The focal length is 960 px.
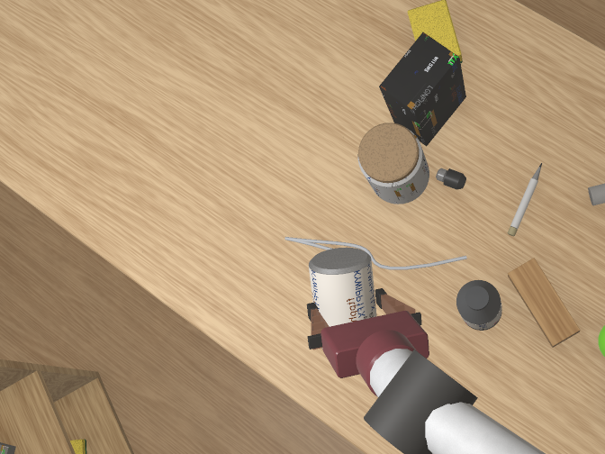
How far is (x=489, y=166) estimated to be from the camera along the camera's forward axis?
138.2 centimetres

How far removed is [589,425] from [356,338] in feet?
1.49

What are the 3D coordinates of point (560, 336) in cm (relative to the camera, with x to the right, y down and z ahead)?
(34.8, 14.8, 128.3)

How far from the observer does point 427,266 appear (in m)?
1.37

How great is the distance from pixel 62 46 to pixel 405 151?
25.15 inches

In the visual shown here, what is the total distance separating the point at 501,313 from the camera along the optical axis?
1.34 meters

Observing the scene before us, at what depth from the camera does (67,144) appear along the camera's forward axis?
1.54 m

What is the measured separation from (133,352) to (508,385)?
1154 millimetres

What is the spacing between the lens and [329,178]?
1432mm

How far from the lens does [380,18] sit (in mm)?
1466

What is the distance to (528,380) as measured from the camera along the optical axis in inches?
51.59

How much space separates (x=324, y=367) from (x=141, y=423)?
3.133 ft

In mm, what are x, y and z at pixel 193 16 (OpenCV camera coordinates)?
(-174, -336, 1537)

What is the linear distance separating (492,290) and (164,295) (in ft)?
1.65

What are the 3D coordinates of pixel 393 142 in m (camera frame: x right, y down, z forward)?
(0.123, -0.113, 1.284)

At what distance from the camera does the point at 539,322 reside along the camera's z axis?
129.2 centimetres

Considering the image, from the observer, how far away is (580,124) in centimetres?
136.5
